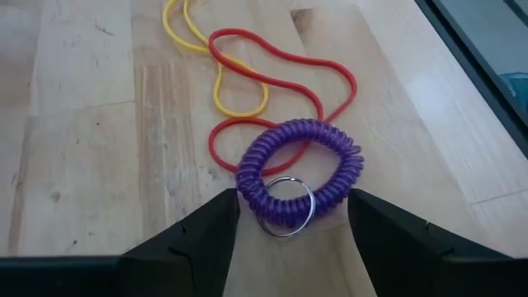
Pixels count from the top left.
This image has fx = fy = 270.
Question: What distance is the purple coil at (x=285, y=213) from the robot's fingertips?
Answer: ~8 mm

